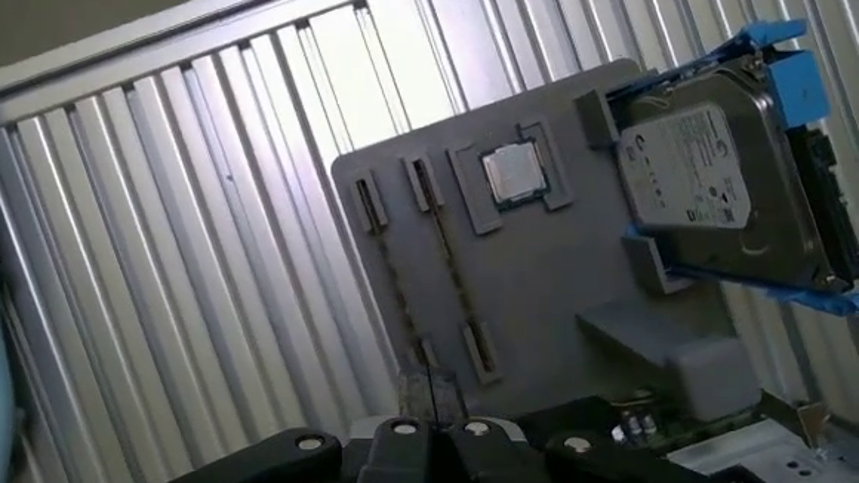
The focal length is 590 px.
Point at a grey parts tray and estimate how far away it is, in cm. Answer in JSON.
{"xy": [485, 249], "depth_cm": 37.0}
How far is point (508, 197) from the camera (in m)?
0.359
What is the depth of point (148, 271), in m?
0.375
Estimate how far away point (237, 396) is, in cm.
37.6
